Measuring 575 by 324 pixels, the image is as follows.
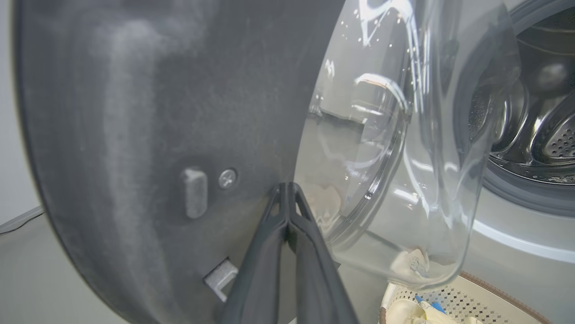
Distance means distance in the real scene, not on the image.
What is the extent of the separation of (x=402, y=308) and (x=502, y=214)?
26.8cm

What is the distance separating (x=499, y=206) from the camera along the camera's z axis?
38.5cm

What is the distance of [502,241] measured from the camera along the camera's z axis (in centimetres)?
38.8

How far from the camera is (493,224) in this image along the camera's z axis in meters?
0.400

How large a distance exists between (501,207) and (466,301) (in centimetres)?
20.8

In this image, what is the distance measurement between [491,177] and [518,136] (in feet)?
0.264

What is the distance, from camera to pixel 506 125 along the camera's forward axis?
0.362 meters

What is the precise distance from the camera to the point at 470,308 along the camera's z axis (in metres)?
0.429

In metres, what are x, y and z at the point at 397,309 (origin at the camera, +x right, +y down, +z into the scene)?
(0.232, 0.315, 0.452)

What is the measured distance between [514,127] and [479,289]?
313 mm

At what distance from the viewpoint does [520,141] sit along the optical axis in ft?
1.162

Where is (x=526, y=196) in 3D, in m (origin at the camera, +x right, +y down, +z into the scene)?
(0.403, 0.065, 0.352)

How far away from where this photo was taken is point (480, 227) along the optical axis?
411 millimetres

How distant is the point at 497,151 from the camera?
0.377 metres

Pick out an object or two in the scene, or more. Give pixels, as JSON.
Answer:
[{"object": "screw", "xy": [227, 177]}]
